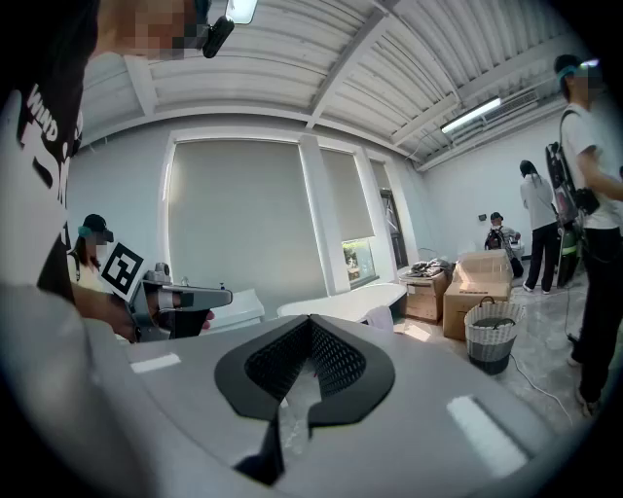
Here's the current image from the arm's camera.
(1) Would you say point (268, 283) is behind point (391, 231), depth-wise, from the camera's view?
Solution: no
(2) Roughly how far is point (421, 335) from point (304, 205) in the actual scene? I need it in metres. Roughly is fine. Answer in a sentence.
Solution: My estimate is 1.9 m.
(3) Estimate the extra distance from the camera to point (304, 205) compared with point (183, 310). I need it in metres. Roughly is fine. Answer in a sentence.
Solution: I'd say 1.5 m.
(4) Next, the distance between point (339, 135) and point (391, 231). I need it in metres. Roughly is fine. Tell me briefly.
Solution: About 1.9 m, straight-line.
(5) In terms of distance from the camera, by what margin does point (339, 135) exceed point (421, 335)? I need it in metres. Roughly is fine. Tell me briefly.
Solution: Close to 0.7 m.
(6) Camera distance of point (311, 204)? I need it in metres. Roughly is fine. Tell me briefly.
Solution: Close to 1.7 m.
